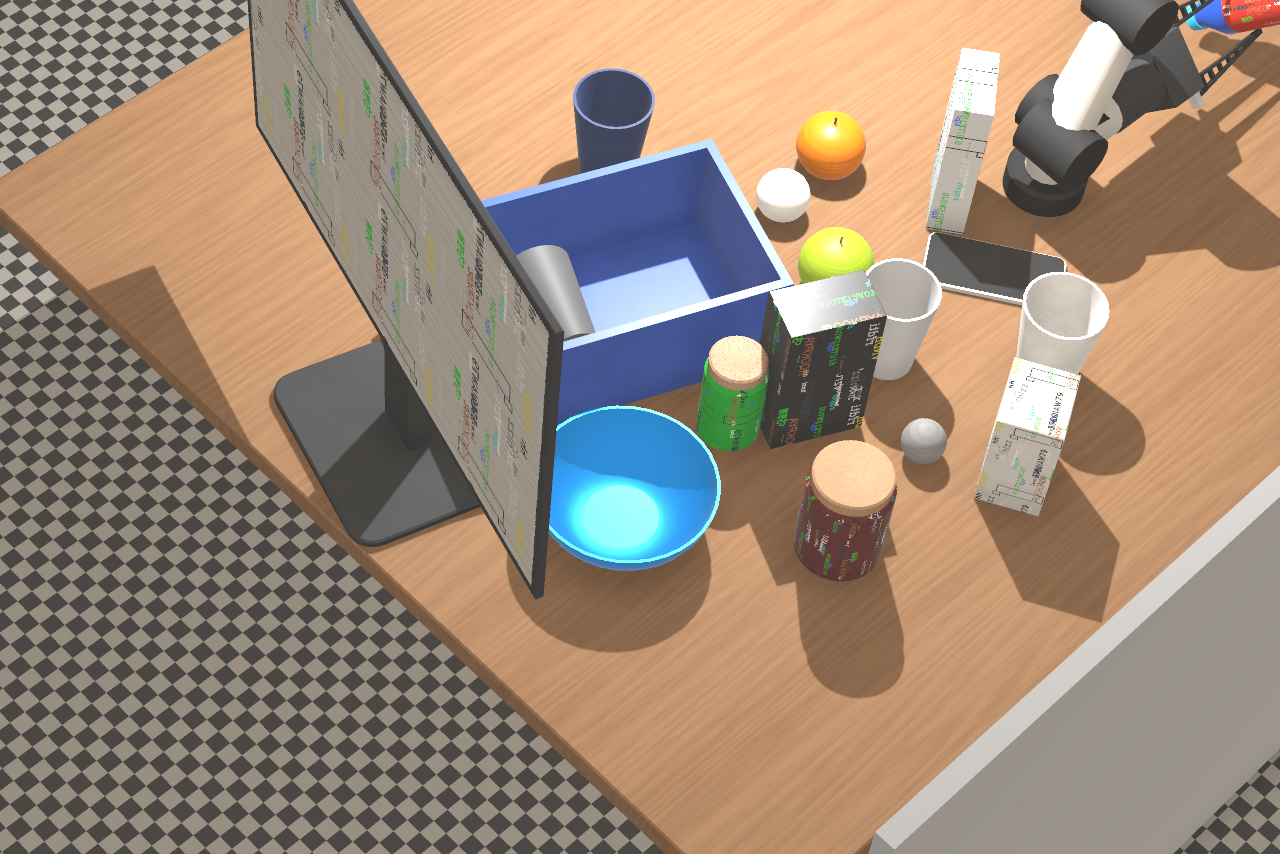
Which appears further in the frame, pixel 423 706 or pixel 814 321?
pixel 423 706

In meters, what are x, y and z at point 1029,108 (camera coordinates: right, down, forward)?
(0.402, -0.328, 2.740)

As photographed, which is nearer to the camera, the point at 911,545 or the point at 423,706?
the point at 911,545

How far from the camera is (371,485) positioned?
100.11 inches

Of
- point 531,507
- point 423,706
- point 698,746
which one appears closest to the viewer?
point 531,507

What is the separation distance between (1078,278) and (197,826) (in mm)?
1179

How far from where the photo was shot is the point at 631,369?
2588 mm

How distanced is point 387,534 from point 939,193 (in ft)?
2.261

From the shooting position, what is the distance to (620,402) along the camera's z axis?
262.7 centimetres

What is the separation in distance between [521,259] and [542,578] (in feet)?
1.481

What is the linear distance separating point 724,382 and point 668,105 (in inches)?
18.47

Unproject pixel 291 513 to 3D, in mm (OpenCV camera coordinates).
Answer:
(-430, 107, 3277)

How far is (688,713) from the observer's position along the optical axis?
7.979 ft

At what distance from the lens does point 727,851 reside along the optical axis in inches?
92.62

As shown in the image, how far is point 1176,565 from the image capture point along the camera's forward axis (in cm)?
218.7

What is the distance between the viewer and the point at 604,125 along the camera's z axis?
2.798 metres

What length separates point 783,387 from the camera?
2532 millimetres
